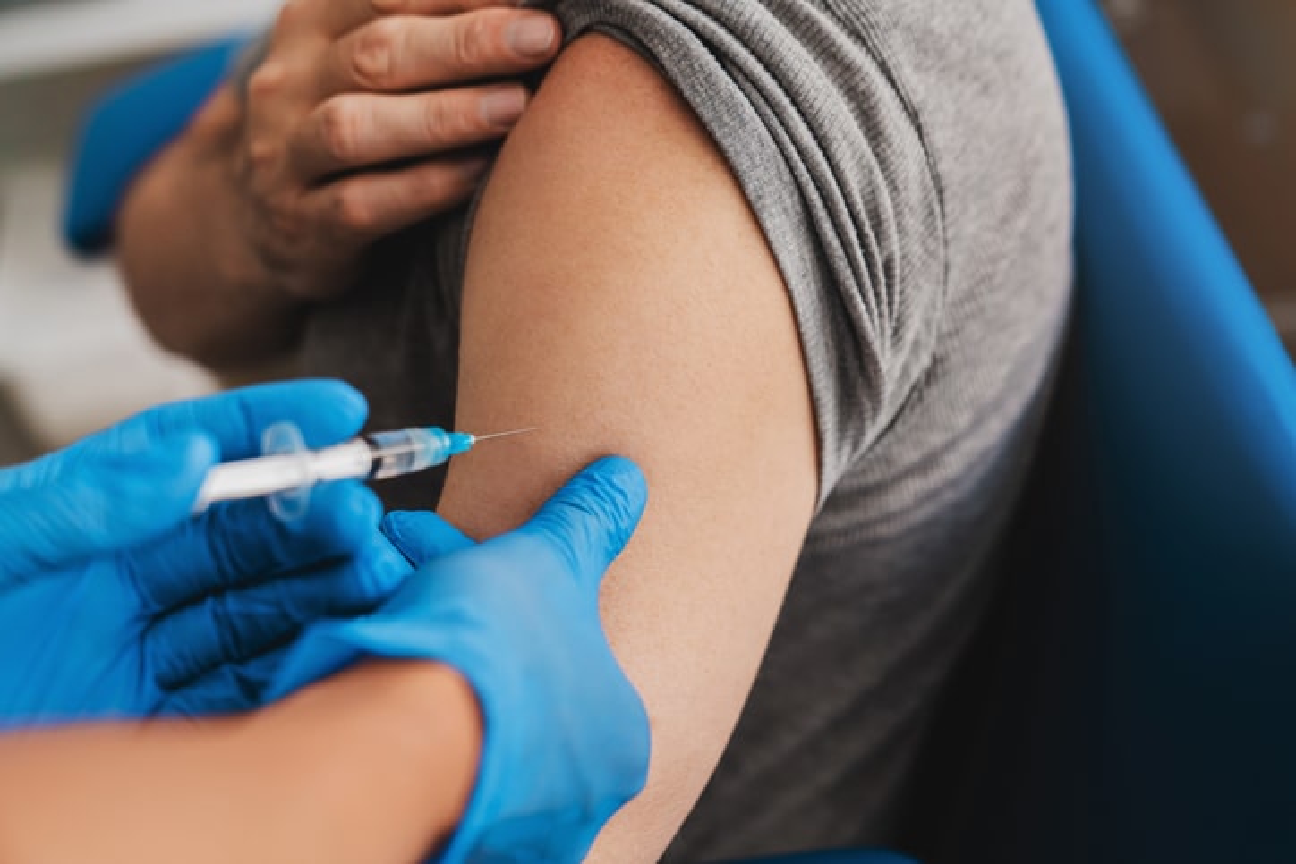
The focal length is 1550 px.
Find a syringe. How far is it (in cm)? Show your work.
Location: (337, 462)
Edges: (201, 491), (534, 430)
Apparent size = sqrt((534 - 201)^2 + (491 - 430)^2) = 339 px
Actual size: about 11.5 cm
Distance from the camera = focal length * actual size / apparent size = 1550 * 11.5 / 339 = 52.6 cm
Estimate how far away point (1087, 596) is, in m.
0.722
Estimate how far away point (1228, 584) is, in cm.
62.3
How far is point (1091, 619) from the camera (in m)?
0.717
